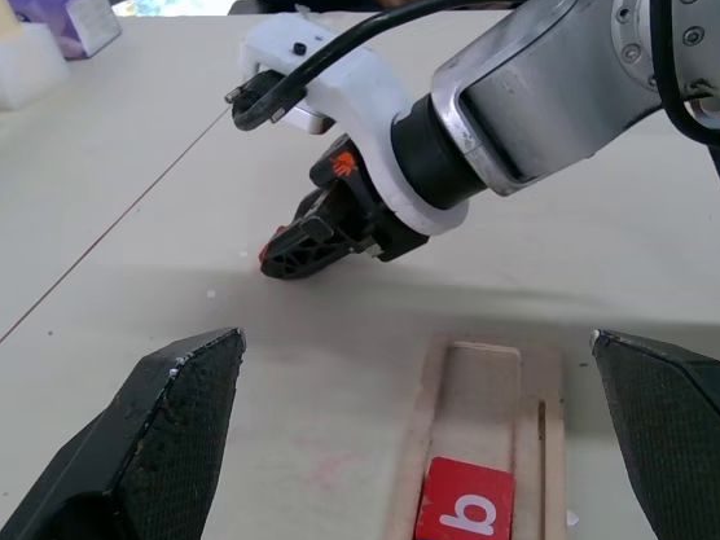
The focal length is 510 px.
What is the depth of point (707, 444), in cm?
6.8
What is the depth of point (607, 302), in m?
0.26
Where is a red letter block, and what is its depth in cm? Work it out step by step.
Location: (465, 513)
Opposite edges: (423, 497), (510, 516)
Span in pixels = √((510 - 423)² + (516 - 497)²) = 89 px
Physical span ≈ 3.1 cm
Depth = focal length · physical span / span in pixels = 510 · 3.1 / 89 = 17.8 cm
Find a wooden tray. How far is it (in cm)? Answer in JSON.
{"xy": [488, 408], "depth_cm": 21.5}
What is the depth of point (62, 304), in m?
0.28
